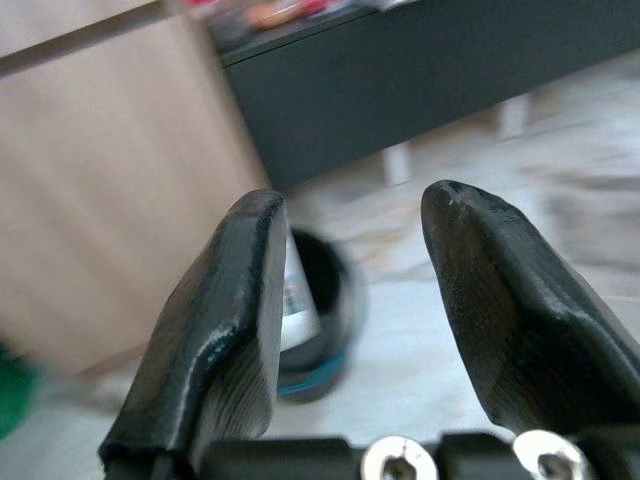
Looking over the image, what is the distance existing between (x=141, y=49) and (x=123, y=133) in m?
0.131

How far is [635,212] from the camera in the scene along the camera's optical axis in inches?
37.42

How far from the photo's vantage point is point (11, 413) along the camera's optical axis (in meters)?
0.928

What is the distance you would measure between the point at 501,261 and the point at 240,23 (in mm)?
897

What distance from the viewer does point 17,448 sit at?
3.000 feet

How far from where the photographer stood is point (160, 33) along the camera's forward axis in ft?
1.809

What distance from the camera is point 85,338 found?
858 mm

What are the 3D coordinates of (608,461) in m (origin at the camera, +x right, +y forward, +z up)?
(0.044, 0.061, -0.034)

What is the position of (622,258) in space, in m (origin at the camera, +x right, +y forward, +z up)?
(0.669, 0.883, -0.050)

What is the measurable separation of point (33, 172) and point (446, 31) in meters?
0.819

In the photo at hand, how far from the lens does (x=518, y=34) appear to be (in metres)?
0.898

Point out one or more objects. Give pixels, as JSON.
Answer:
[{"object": "bin", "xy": [325, 321]}]

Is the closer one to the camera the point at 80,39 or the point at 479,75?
the point at 80,39

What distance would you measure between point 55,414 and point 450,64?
122.6cm

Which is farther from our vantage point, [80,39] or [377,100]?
[377,100]

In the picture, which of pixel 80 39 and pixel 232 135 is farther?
pixel 232 135

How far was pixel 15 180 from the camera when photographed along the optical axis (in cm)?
60.5

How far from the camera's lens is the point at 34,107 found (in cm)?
55.5
